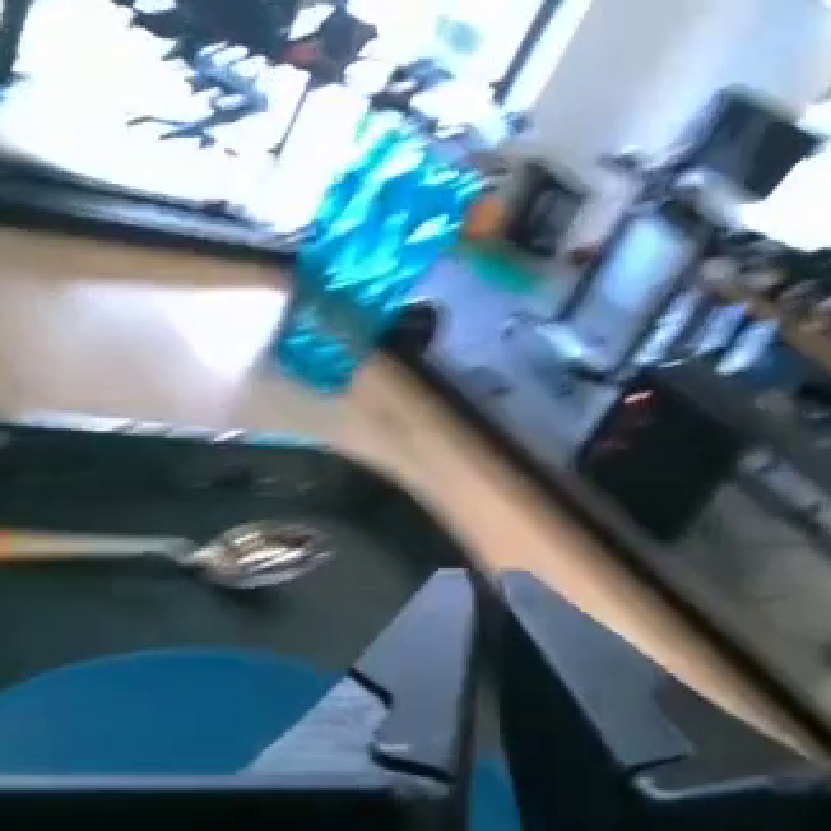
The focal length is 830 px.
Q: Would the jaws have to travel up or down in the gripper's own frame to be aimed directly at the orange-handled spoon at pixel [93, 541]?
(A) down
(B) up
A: A
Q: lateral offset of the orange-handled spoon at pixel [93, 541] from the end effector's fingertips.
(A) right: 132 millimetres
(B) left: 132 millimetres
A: B
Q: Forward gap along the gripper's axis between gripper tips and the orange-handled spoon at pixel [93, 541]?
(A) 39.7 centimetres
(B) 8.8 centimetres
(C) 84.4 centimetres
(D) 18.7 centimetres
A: D
